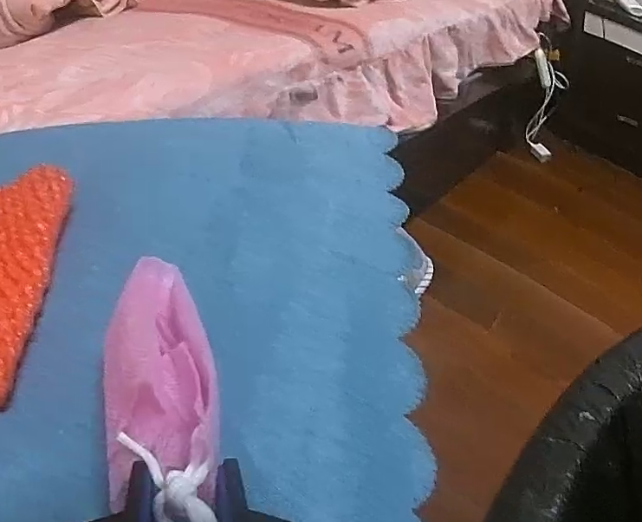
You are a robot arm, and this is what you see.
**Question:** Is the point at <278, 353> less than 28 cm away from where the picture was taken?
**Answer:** yes

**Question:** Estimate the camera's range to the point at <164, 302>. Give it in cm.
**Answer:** 15 cm

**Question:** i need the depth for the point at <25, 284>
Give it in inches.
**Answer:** 7 in

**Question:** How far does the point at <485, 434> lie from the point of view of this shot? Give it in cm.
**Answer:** 75 cm

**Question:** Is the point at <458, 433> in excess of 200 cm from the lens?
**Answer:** no

